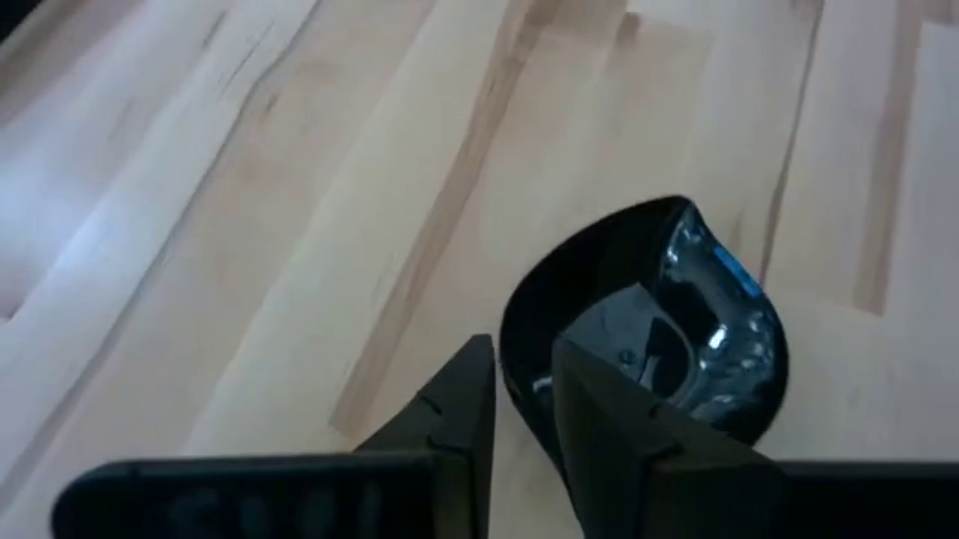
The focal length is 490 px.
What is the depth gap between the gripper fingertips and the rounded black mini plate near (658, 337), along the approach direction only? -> 3.9 cm.
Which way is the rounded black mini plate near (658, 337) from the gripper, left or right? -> Right!
